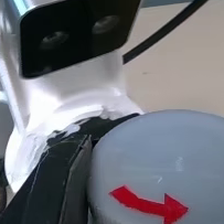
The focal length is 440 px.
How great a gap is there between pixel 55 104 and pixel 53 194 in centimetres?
10.8

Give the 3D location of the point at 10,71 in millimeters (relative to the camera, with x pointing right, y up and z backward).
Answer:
(-42, 17, -184)

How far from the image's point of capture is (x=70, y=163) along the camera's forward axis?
4.21 inches

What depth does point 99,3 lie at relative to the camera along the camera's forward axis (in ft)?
0.513

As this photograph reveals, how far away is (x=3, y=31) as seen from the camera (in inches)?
6.51

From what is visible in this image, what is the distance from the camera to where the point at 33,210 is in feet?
0.301

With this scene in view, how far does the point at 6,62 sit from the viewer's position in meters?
0.182

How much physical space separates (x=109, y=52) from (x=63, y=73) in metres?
0.022

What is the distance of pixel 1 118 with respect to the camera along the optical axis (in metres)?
0.240

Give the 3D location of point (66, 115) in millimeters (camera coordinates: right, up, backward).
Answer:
(-21, -2, -202)

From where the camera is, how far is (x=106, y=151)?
0.407 ft

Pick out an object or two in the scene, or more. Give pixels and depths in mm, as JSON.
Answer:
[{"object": "grey ribbed cap", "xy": [183, 182], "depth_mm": 112}]

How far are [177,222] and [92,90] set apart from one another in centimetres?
11.1

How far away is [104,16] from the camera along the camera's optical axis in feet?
0.535
